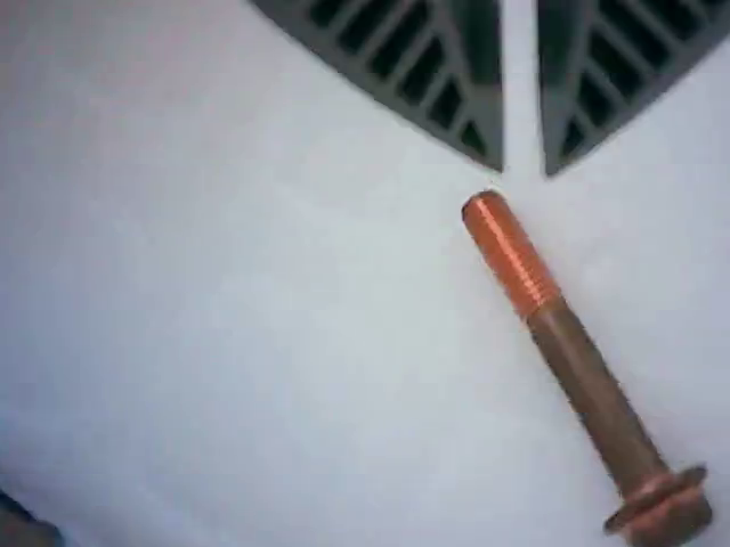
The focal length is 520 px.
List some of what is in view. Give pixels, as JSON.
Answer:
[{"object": "copper bolt", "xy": [570, 365]}]

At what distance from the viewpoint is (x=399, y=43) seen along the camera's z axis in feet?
0.23

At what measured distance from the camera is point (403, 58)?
71 millimetres
